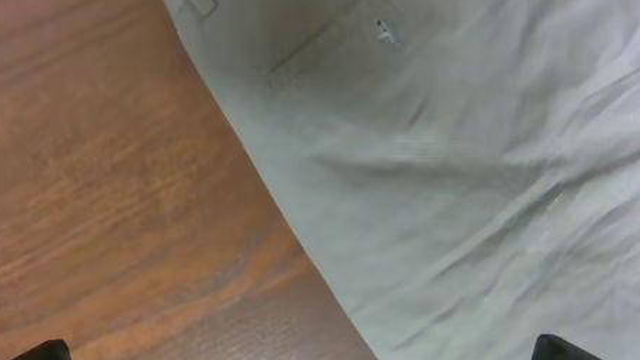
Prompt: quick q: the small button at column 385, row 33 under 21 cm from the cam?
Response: no

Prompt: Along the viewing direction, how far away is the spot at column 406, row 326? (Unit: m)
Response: 0.256

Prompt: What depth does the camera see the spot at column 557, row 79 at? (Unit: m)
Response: 0.257

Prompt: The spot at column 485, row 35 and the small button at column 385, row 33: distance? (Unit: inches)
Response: 2.1

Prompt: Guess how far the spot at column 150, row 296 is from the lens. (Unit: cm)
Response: 27.4

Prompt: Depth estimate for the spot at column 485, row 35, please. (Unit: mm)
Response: 261

